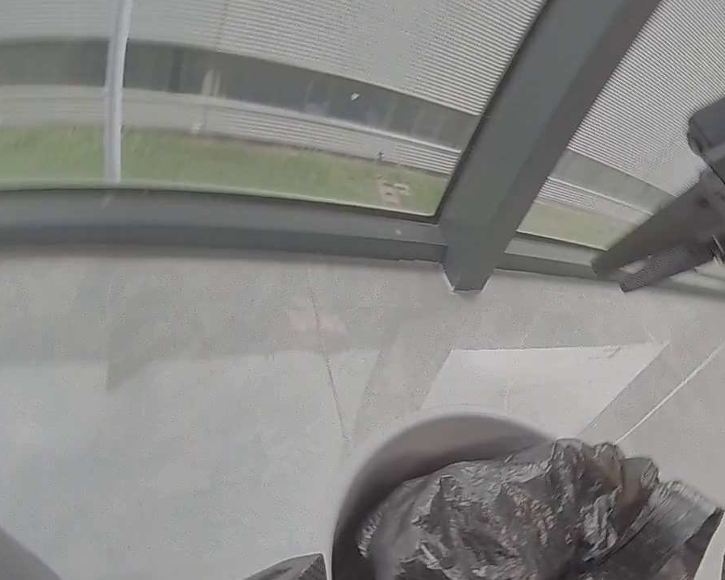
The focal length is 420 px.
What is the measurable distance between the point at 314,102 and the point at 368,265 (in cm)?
27.8

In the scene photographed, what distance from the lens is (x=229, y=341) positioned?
566mm

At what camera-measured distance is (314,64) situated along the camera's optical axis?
573 millimetres

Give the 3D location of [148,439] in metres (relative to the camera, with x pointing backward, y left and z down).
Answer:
(-0.444, 0.242, 0.150)

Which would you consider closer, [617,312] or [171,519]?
[171,519]

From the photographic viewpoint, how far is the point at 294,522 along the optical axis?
1.348ft

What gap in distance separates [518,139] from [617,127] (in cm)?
28.7

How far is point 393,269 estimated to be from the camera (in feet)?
2.49

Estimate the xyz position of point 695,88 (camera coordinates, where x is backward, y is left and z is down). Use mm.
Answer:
(-629, -625, -447)

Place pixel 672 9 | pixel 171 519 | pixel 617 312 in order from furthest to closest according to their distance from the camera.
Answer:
pixel 617 312
pixel 672 9
pixel 171 519

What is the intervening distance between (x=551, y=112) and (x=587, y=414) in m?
0.49

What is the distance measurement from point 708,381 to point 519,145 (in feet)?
2.54

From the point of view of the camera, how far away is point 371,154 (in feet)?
2.30

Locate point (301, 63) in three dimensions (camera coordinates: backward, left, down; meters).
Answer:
(-0.571, 0.099, -0.308)

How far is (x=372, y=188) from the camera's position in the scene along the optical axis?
2.468ft

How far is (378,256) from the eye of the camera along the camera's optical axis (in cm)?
76.9

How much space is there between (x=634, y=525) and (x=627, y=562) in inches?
0.94

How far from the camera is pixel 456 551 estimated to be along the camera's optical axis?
18.5 cm

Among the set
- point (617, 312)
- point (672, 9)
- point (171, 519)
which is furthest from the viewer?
point (617, 312)

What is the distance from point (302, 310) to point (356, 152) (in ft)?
0.87

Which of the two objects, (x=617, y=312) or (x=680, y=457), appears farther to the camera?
(x=617, y=312)

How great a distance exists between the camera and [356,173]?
2.374ft
